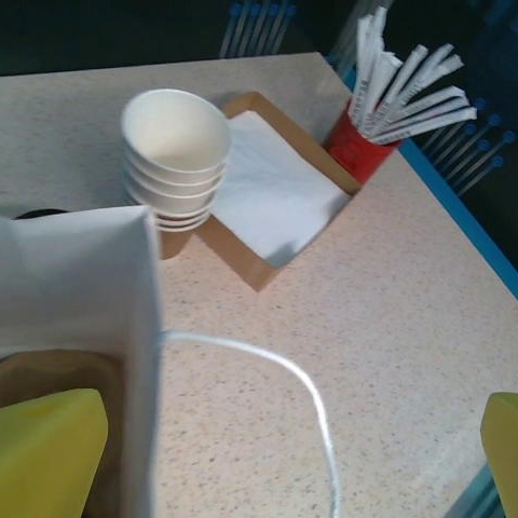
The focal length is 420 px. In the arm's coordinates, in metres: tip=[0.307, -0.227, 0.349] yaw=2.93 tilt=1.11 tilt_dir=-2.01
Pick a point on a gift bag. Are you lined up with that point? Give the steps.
Gift bag: at (65, 281)
Going straight down, the gripper lands at: (132, 500)
Error right in the image: about -0.073 m
Error up in the image: about 0.087 m
Image right, in the arm's axes = (cos(yaw), sin(yaw)) = (cos(2.93), sin(2.93)) = (-0.978, 0.210)
Image up, in the arm's axes = (-sin(yaw), cos(yaw)) = (-0.210, -0.978)
Move = error right * image right + error up * image up = -0.073 * (-0.978, 0.210) + 0.087 * (-0.210, -0.978) = (0.053, -0.100) m
New position = tip + move = (0.307, -0.227) + (0.053, -0.100) = (0.360, -0.327) m
Distance to move = sqrt(0.053^2 + (-0.100)^2) = 0.113 m
Lined up (within 0.02 m)? 0.113 >= 0.02, so no
